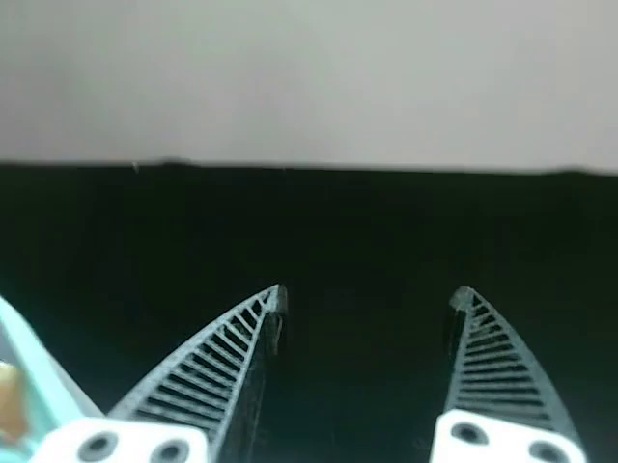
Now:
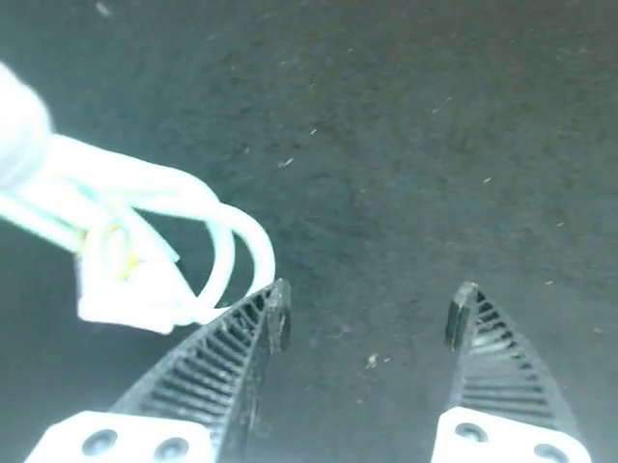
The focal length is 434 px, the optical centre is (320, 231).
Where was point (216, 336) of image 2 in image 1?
on the gripper
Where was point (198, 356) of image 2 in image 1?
on the gripper
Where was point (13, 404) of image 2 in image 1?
out of view
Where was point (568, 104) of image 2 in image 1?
hidden
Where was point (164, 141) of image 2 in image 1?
hidden
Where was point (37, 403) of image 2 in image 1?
out of view
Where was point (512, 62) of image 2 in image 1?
hidden
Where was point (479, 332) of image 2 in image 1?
on the gripper
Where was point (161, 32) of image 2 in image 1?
hidden
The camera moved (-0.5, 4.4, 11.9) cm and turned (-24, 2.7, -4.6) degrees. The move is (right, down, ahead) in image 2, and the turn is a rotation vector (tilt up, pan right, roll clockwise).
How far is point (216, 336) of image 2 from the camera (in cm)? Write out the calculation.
Same point in image 1: it moves with the camera, so can't triangulate
Depth ≈ 10.7 cm
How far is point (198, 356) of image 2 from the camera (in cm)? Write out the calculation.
Same point in image 1: it moves with the camera, so can't triangulate
Depth ≈ 9.9 cm
